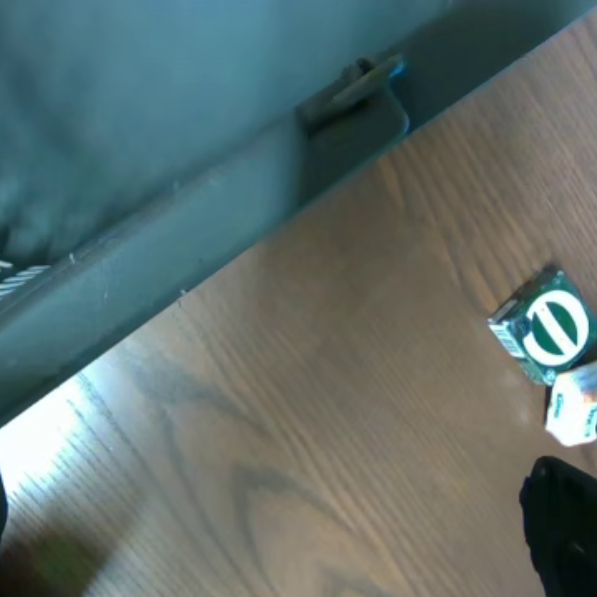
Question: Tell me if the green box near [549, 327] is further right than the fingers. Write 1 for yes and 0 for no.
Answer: 1

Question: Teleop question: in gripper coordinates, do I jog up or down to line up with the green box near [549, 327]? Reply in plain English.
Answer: It's down in the gripper's frame.

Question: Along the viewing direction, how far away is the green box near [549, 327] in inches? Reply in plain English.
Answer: 15.7 in from the camera.

